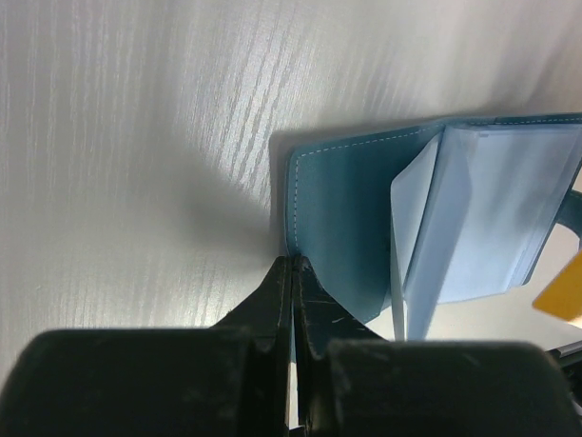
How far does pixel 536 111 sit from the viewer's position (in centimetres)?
18.3

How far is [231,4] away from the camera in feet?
0.33

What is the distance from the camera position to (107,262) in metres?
0.12

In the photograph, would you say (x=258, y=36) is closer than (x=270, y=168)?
Yes

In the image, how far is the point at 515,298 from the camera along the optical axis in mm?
285

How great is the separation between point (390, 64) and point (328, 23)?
0.098 feet

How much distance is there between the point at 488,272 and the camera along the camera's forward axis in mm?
187

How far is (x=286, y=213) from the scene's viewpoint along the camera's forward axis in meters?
0.14

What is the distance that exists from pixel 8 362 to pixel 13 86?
0.09 meters

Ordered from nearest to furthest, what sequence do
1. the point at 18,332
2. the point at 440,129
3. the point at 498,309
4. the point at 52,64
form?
the point at 52,64 < the point at 18,332 < the point at 440,129 < the point at 498,309

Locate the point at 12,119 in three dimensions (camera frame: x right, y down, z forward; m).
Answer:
(-0.069, -0.025, 0.092)

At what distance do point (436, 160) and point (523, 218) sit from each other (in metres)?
0.06

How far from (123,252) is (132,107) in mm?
48

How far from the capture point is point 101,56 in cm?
9.3

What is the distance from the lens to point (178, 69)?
103 mm

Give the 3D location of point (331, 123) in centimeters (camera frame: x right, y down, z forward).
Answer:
(1.5, -3.4, 13.4)

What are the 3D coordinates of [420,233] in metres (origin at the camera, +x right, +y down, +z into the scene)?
(0.059, 0.007, 0.170)

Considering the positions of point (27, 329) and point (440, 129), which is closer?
point (27, 329)

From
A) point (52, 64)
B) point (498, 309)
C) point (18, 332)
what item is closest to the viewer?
point (52, 64)

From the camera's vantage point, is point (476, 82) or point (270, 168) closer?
point (270, 168)

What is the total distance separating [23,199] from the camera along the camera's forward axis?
0.332ft

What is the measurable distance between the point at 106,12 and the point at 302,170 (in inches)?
2.89

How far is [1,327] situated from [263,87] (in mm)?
112
